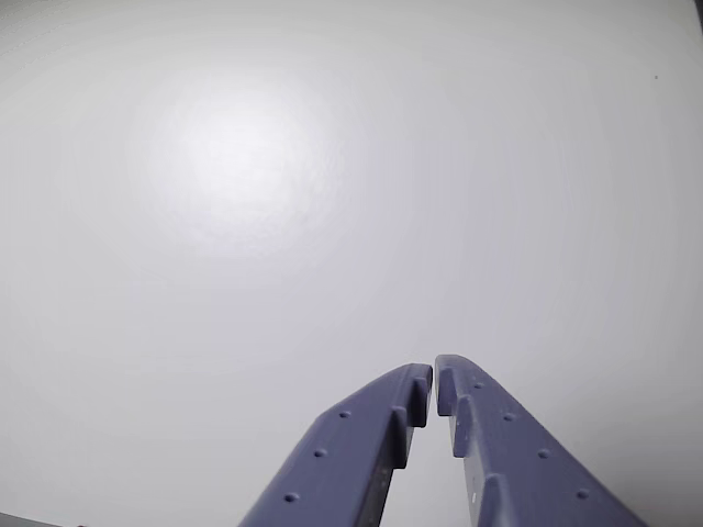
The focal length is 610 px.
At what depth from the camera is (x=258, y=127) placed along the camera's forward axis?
30.5 cm

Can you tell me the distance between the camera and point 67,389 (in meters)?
0.290

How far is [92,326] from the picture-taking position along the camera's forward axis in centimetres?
29.6

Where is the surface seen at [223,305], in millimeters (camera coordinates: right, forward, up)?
(-88, 299, -24)

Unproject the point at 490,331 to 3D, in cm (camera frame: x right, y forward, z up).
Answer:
(4.7, 29.6, -3.5)

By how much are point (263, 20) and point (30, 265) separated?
0.200 m

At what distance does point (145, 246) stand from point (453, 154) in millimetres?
170

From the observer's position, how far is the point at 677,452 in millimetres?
294

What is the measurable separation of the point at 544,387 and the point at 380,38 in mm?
203

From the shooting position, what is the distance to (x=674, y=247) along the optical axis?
0.302m

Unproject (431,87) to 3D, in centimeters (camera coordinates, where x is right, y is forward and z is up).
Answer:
(1.9, 30.5, 9.0)

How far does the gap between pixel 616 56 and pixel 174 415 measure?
12.44 inches

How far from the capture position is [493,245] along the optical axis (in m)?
0.299

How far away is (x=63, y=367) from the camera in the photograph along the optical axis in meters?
0.292

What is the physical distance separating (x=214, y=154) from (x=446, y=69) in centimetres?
13.1

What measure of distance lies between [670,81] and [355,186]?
19.3 cm

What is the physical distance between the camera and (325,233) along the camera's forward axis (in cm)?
30.2

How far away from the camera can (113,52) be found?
1.009ft
